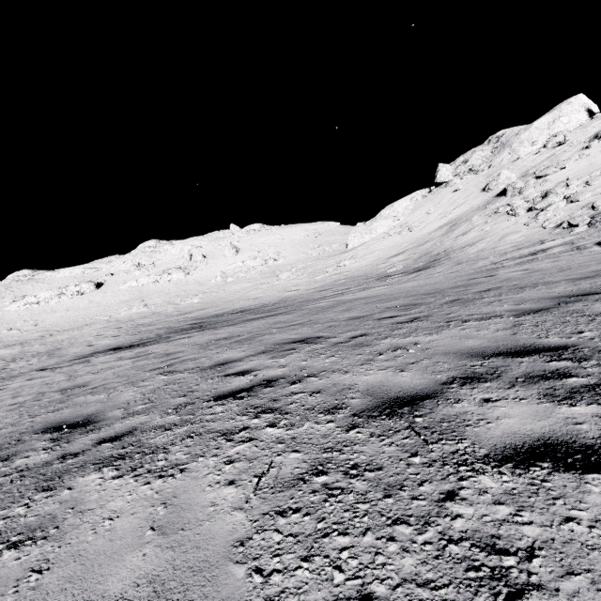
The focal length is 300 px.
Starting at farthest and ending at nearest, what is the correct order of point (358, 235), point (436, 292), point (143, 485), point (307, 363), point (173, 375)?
point (358, 235), point (436, 292), point (173, 375), point (307, 363), point (143, 485)

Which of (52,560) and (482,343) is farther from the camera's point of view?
(482,343)

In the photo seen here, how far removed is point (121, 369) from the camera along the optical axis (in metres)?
8.65

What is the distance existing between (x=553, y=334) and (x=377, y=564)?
3807mm

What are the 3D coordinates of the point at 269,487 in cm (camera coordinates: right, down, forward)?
(-20, 122, 195)

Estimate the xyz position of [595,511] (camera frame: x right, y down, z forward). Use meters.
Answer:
(1.34, 0.95, 1.36)

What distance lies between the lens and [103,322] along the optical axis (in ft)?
124

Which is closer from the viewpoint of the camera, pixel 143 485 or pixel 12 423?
pixel 143 485

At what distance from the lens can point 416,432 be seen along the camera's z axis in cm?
224

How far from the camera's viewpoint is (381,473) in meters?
1.88

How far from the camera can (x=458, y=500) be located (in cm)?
157

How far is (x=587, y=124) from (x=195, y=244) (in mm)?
64249

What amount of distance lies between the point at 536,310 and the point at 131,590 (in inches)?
251

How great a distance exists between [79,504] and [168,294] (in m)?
48.0

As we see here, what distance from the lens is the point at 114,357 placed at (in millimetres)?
12547

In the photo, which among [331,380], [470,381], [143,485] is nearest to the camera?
[143,485]

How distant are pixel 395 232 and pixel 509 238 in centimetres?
2085

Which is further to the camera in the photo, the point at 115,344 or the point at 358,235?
the point at 358,235

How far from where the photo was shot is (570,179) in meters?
24.1

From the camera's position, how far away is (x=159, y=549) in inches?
64.2

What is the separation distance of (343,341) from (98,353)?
623 inches

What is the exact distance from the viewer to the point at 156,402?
14.4 feet

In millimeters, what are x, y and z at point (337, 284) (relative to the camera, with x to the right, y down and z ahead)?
(3537, -1567, 28656)
